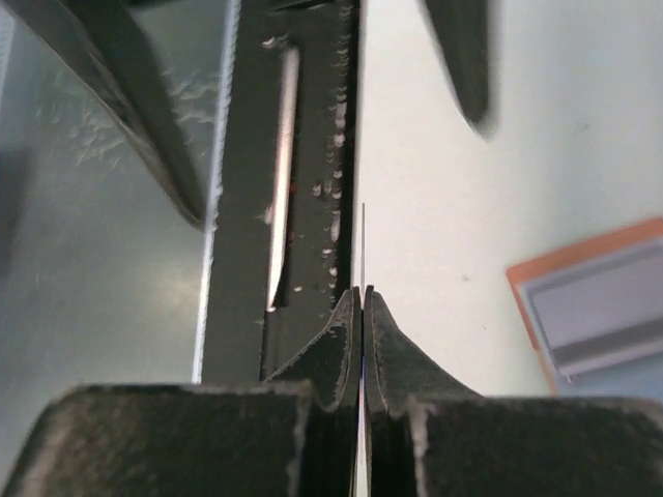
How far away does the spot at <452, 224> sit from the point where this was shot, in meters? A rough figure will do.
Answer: The depth is 0.32 meters.
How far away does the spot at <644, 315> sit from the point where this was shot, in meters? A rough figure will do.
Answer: The depth is 0.25 meters.
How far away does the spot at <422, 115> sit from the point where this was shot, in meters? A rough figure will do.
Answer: The depth is 0.35 meters.
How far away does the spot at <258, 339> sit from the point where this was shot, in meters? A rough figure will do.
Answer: The depth is 0.37 meters.
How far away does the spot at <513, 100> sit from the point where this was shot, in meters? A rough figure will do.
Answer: The depth is 0.32 meters.
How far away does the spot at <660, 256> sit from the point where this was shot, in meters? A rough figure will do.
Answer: The depth is 0.25 meters.
